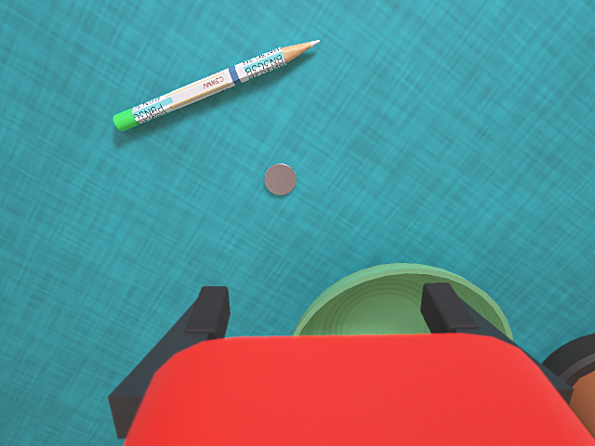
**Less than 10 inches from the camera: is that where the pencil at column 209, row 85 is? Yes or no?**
yes

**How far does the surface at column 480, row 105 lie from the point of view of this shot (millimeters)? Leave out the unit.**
234

